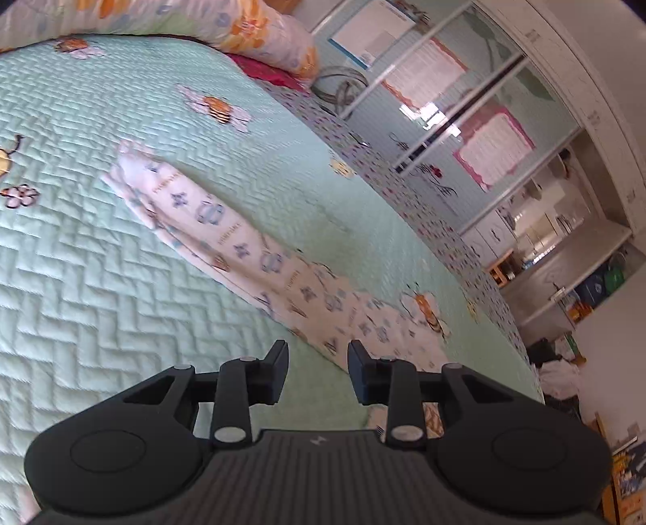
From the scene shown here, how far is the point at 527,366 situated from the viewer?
103.7 cm

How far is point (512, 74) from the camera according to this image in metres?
1.609

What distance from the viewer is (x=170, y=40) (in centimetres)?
50.9

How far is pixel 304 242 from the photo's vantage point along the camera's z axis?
0.432 metres

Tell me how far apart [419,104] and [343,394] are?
239.2cm

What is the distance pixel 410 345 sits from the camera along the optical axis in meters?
0.442

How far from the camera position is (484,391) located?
0.076m

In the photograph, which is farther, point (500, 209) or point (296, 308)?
point (500, 209)

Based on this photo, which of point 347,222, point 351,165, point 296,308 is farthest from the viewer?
point 351,165

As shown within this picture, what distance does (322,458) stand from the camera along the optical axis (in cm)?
5.3

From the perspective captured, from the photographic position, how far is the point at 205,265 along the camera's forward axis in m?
0.277

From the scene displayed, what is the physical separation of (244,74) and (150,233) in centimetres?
79.4

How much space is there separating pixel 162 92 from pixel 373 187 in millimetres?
702

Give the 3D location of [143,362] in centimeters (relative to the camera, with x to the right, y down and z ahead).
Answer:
(-12.2, 6.2, 17.9)

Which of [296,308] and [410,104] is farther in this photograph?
[410,104]

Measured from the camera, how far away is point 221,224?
1.080ft

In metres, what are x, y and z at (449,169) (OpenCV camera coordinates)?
(1.070, -0.850, 2.162)

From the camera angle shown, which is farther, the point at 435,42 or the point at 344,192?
the point at 435,42

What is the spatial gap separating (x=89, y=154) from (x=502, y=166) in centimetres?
260.1

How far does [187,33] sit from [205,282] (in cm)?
70.7

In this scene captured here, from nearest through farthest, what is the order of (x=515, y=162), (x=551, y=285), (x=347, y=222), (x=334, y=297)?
1. (x=334, y=297)
2. (x=347, y=222)
3. (x=515, y=162)
4. (x=551, y=285)

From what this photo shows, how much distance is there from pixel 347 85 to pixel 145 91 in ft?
7.097

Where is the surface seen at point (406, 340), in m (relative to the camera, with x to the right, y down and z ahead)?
(0.137, 0.102, 0.440)
